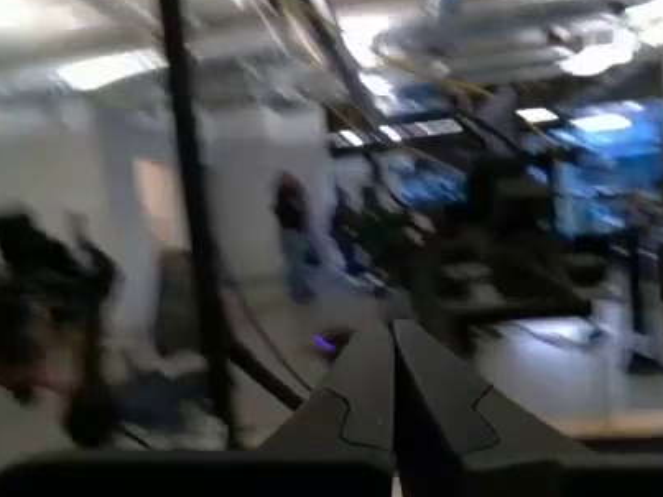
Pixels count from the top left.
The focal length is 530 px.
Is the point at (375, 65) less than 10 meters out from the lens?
yes

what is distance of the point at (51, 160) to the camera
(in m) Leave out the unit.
5.14

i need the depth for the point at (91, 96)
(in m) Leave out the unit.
5.29

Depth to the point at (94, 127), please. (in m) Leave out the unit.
5.31

